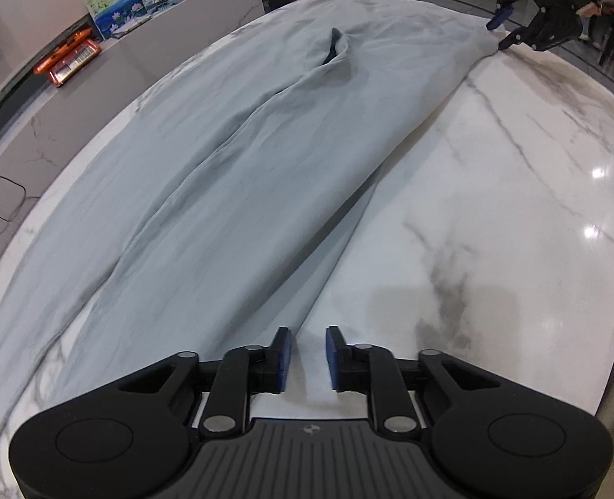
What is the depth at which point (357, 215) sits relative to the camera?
0.660 feet

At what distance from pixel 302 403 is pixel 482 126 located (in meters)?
0.261

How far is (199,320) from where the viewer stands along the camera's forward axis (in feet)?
0.602

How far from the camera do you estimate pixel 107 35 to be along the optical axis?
3.036 ft

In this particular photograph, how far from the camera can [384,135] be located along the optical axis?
0.222 metres

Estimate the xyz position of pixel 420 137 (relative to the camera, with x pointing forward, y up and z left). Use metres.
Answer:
(0.227, 0.092, -0.092)

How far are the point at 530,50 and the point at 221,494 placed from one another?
1.791 feet

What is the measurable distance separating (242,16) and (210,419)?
1725mm

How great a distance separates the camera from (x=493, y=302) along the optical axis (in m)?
0.161

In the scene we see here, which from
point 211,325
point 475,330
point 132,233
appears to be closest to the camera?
point 475,330

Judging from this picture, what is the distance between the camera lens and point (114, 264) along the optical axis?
0.217 metres

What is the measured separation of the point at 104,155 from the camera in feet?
0.946

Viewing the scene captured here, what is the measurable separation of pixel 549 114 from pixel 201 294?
369 millimetres

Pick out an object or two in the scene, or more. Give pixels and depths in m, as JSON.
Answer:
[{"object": "grey counter", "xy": [97, 82], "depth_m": 0.907}, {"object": "white marble table", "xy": [510, 217], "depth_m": 0.183}]

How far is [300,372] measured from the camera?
163 mm

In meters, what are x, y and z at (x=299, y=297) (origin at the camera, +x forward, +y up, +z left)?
(0.182, -0.028, 0.004)

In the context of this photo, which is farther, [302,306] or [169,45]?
[169,45]

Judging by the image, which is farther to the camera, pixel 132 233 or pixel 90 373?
pixel 132 233
